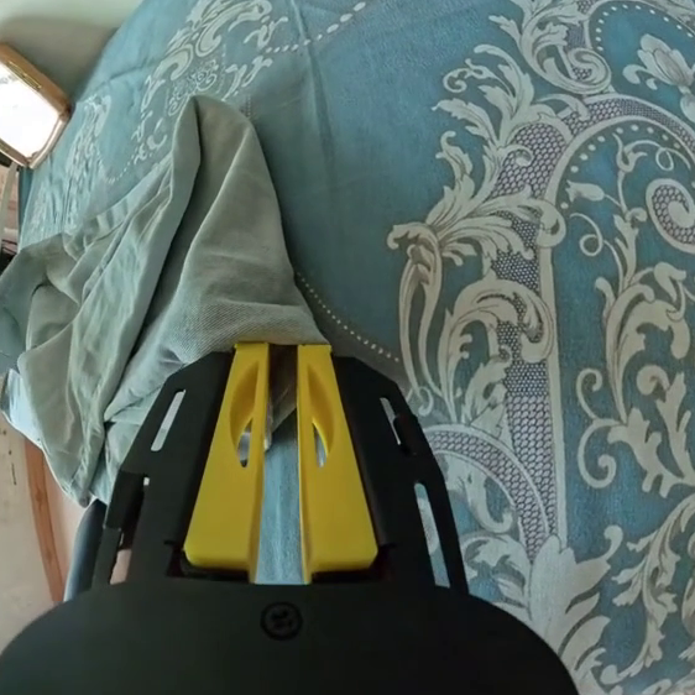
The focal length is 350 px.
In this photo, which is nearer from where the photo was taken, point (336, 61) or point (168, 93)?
point (336, 61)

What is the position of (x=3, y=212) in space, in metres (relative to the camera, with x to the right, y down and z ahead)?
(-0.995, -0.421, 0.645)

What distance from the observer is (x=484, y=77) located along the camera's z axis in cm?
14.5

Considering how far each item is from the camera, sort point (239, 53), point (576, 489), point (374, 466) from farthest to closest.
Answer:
point (239, 53)
point (576, 489)
point (374, 466)

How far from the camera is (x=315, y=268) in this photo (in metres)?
0.190

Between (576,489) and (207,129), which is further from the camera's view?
(207,129)

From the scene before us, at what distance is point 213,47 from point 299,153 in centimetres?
23.5

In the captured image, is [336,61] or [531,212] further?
[336,61]

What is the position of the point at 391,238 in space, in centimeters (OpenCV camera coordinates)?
(2.3, -5.4, 17.0)

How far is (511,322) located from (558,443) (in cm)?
5.3

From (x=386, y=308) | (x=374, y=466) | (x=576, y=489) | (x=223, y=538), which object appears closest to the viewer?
(x=223, y=538)

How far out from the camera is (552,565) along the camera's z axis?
0.117m

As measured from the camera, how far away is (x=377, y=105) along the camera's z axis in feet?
0.576

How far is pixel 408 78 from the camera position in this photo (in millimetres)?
166

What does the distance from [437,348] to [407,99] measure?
0.451 ft

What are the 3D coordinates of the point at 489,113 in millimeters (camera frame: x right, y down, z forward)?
(75, -114, 145)

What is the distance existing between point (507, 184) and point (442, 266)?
50 millimetres

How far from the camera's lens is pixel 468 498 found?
0.460 ft

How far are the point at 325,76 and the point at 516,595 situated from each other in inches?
12.22

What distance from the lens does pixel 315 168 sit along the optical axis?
0.194 meters

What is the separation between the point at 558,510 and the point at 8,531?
11.396 feet

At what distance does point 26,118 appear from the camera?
0.513 m

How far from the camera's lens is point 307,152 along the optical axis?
0.652 feet
